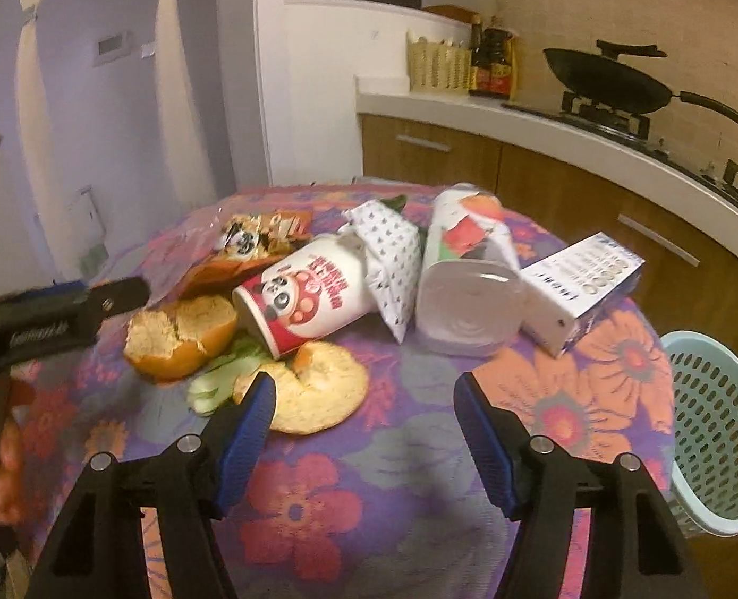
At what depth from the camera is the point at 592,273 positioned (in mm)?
199

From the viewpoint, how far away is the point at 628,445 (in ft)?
0.44

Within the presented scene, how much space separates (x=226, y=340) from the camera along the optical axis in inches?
7.38

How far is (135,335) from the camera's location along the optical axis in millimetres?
183

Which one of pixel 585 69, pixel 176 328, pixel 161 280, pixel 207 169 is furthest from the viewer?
pixel 207 169

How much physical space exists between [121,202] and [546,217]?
211.0 cm

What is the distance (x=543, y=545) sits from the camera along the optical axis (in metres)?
0.04

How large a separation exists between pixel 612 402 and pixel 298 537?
19.7 centimetres

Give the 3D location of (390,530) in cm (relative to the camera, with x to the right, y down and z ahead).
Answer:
(1.0, 10.5, 12.2)

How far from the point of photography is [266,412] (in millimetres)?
104

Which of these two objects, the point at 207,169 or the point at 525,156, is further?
the point at 207,169

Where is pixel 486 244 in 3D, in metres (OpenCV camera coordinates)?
(0.069, -0.033, 0.183)

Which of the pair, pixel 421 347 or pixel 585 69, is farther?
pixel 585 69

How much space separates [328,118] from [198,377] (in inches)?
27.08

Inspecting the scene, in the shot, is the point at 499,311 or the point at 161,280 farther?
the point at 161,280

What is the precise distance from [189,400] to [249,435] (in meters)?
0.12

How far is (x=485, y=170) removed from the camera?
53.2 centimetres

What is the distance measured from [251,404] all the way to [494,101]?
1.03m

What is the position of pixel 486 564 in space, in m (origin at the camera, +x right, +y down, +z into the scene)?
(0.052, 0.117, 0.103)

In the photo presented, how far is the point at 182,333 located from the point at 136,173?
6.466 ft

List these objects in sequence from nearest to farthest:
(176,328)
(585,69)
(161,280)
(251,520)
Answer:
1. (251,520)
2. (176,328)
3. (161,280)
4. (585,69)

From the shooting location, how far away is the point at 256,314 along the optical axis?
17.2 centimetres

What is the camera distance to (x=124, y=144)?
1344mm
